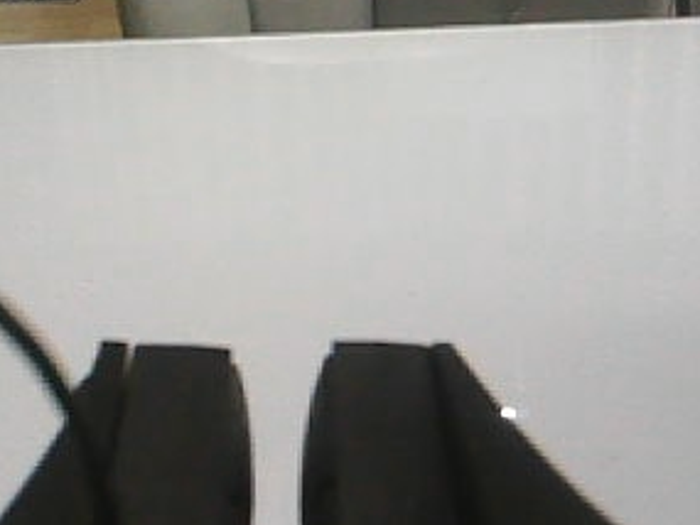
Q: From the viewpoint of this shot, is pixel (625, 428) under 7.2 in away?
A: No.
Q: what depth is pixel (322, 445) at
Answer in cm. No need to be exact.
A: It's about 10 cm away.
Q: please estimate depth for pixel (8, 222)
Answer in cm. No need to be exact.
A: Roughly 60 cm.
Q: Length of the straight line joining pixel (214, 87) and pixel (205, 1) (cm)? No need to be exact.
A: It's about 27 cm.
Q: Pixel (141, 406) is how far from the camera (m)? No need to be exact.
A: Roughly 0.10 m.
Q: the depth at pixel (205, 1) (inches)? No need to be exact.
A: I'd say 40 in.
